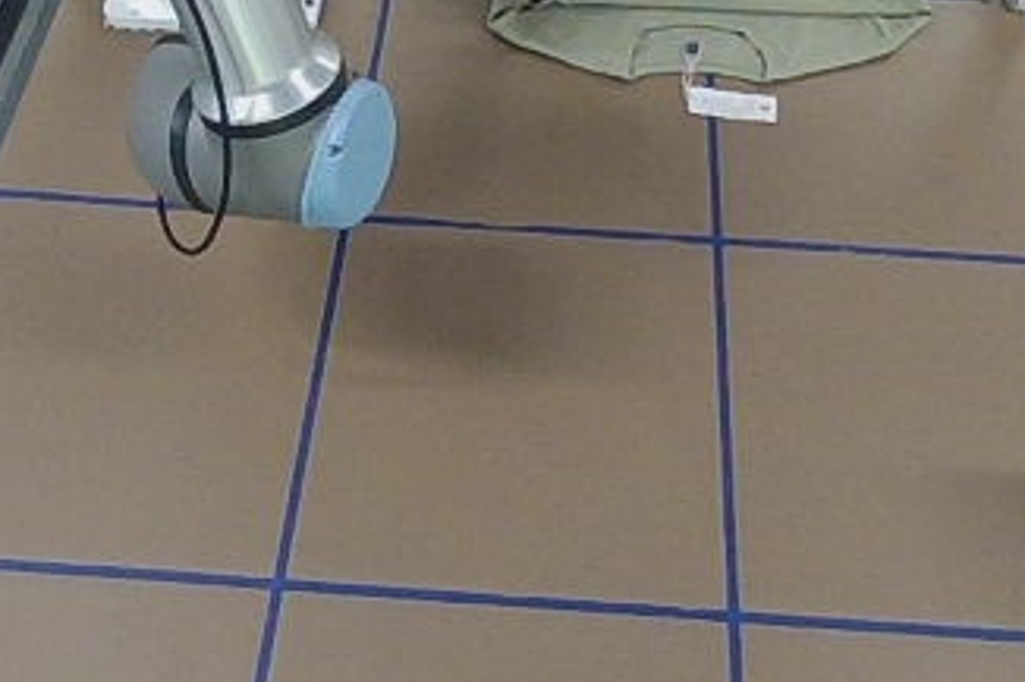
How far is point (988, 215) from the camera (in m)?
1.258
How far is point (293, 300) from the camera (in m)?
1.189
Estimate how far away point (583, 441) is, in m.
1.099
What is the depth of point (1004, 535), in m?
1.048
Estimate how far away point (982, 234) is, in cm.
124.1
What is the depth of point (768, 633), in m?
0.997
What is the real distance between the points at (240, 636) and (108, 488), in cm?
19.3
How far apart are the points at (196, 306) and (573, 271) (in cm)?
39.0
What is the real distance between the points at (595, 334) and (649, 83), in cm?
35.7
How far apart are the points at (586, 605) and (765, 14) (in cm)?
77.9
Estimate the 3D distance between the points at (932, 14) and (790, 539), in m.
0.729
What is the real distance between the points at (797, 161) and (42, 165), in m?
0.841
